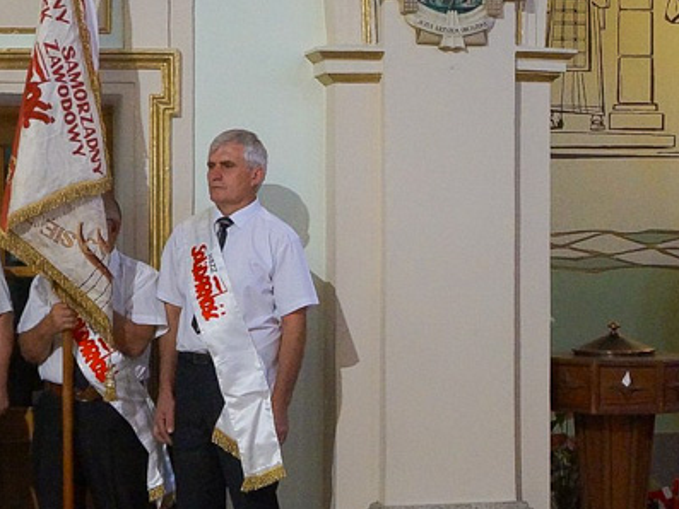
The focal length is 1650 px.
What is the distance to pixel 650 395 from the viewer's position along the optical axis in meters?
5.94

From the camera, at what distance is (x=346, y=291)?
568 centimetres

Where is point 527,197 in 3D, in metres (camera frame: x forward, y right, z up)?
(5.77, 0.66, 0.20)

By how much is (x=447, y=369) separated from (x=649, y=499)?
4.54 feet

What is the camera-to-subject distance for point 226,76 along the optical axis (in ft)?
18.8

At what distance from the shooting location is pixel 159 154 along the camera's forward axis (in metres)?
5.67

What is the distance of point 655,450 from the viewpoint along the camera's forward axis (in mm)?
8618

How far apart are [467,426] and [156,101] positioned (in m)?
1.54

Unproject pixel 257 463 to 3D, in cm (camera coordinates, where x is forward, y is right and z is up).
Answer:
(523, -26, -66)

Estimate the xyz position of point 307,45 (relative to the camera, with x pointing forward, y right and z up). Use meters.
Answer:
(5.78, -0.11, 0.73)

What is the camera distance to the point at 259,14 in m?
5.77

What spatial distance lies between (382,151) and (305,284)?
62cm

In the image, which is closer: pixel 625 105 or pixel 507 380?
pixel 507 380

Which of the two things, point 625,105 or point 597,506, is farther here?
point 625,105

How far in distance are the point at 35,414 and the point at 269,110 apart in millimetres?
1316

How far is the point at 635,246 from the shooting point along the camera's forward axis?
8.65 metres

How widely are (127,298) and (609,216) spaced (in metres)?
3.80

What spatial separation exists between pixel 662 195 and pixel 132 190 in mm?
3841

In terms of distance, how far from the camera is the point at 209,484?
5333 mm

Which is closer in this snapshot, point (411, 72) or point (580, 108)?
point (411, 72)

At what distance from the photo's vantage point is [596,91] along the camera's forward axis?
858 centimetres
